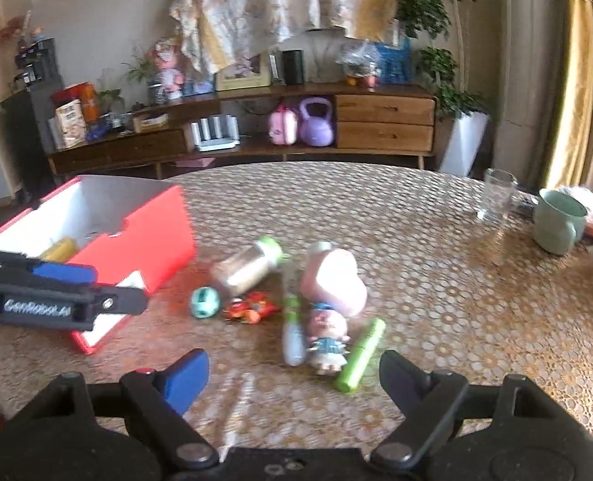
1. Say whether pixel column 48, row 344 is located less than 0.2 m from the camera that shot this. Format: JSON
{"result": false}
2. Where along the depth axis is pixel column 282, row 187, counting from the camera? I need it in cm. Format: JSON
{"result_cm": 62}
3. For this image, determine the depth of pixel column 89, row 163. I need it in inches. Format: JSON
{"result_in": 78}
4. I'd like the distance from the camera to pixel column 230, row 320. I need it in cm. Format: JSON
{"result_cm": 35}
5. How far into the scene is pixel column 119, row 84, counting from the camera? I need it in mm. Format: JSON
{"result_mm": 1967}
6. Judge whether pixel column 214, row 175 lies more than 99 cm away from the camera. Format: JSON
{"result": false}
